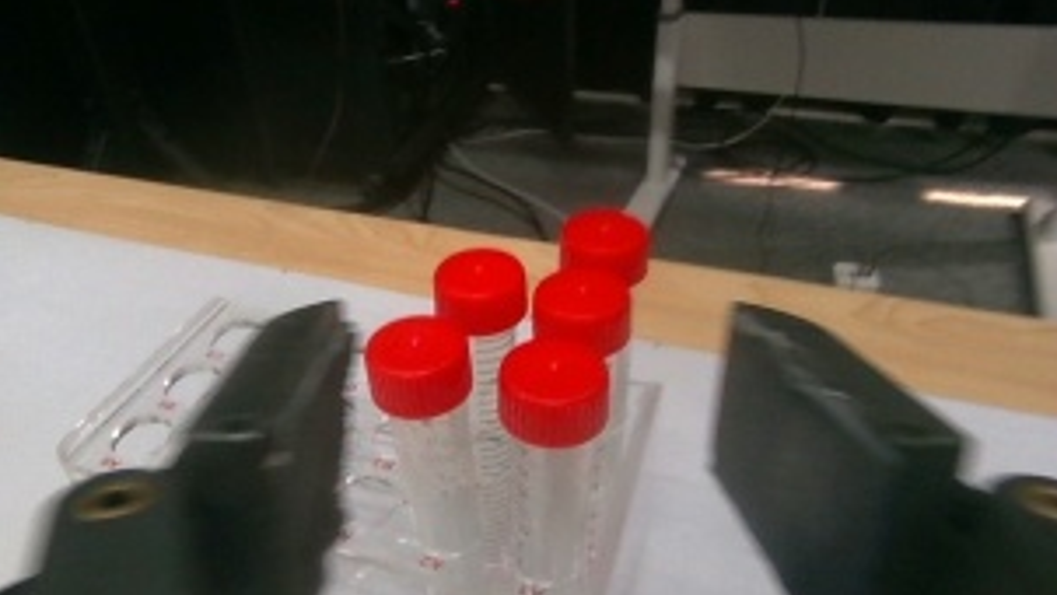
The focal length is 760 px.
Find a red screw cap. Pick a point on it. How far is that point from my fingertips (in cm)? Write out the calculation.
Where the fingertips would meet: pixel (517, 364), depth ~ 11.2 cm
Red screw cap: pixel (481, 274), depth ~ 16.8 cm
Forward = object depth - fingertip depth = 16.8 - 11.2 = 5.6 cm
Right of the fingertips ~ -0.3 cm
Down from the fingertips ~ -1.6 cm
Straight-line distance = sqrt(forward**2 + right**2 + down**2) = sqrt(5.6**2 + (-0.3)**2 + (-1.6)**2) = 5.8 cm
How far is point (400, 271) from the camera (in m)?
0.44
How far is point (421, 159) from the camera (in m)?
1.85
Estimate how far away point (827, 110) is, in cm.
192.4
